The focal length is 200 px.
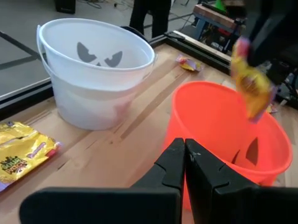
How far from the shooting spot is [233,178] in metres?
0.061

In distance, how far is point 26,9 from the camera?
2734 mm

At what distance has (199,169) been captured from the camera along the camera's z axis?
0.071 m

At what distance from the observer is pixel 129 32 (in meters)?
0.330

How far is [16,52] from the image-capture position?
195.4cm

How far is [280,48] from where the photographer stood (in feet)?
0.611

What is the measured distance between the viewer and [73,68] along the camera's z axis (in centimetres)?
22.9

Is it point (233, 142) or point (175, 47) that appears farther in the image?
point (175, 47)

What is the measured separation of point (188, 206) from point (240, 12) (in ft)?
0.845

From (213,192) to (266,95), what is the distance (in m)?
0.141

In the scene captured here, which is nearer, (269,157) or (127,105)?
(269,157)

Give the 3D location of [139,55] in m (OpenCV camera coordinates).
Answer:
(-0.014, -0.091, 0.327)

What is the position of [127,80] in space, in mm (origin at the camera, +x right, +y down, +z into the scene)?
(-25, -39, 250)

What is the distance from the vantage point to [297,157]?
1.265 feet

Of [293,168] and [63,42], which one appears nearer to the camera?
[63,42]

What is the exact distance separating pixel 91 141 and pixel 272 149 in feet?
0.786

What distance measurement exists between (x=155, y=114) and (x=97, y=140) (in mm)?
121
